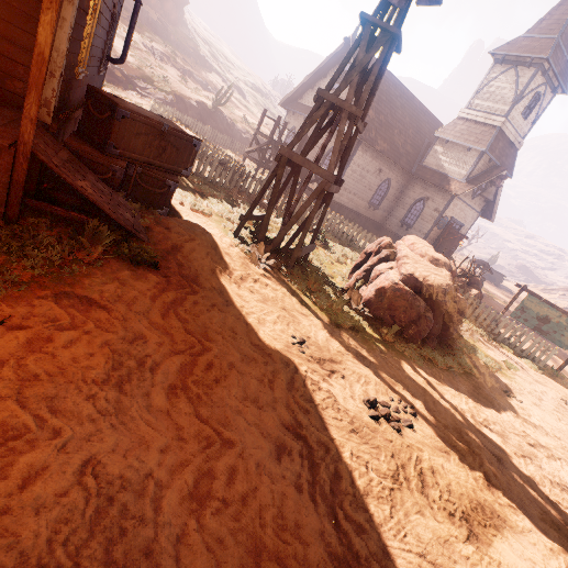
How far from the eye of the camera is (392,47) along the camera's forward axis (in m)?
7.62

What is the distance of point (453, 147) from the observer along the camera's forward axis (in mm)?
24417

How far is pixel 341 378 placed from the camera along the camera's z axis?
5241mm

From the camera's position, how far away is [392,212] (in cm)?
2719

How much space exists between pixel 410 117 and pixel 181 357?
2918 cm

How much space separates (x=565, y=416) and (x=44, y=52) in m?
13.1

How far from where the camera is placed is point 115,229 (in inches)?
216

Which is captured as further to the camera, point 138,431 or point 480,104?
point 480,104

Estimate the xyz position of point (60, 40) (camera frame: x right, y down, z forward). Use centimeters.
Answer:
(-325, -352, 545)

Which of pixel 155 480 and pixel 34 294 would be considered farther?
pixel 34 294

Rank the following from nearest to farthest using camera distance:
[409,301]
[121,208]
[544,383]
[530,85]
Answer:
1. [121,208]
2. [409,301]
3. [544,383]
4. [530,85]

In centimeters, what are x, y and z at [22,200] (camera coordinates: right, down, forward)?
(-341, -107, 474)

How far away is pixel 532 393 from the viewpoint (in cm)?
967

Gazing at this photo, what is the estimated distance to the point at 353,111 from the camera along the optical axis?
774cm

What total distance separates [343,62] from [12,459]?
28.2 ft

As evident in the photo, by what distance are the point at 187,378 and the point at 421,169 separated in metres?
26.1

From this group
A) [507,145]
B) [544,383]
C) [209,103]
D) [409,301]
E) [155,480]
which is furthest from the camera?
[209,103]

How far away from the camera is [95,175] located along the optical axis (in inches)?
233

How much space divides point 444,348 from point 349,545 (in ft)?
24.1

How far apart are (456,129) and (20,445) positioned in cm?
2844

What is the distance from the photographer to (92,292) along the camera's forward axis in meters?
4.24

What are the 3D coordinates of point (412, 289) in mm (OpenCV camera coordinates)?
(3017, 153, 8210)

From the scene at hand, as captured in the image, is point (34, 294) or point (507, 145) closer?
point (34, 294)
